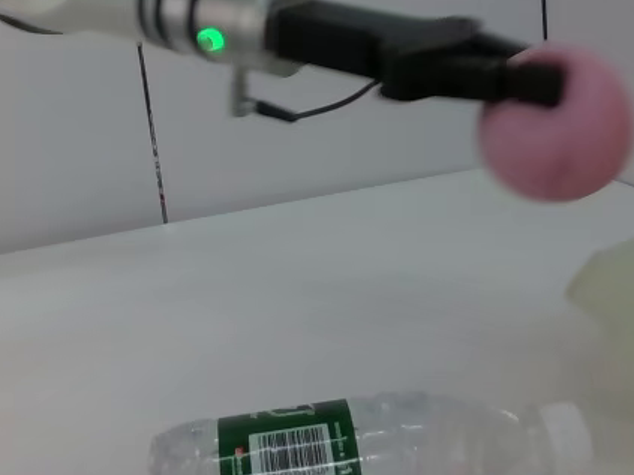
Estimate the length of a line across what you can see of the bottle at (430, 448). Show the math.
Physical span: about 17.7 cm
Edge pixels: (150, 448), (589, 448)
Span in pixels = 589 - 150 = 439 px
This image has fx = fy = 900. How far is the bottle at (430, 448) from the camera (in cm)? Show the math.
Depth = focal length * physical span / span in pixels = 900 * 17.7 / 439 = 36.3 cm
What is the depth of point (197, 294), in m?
0.673
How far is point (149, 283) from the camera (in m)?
0.703
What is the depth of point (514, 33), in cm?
90.7
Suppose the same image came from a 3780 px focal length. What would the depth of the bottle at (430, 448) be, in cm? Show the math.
Depth = focal length * physical span / span in pixels = 3780 * 17.7 / 439 = 152.4 cm
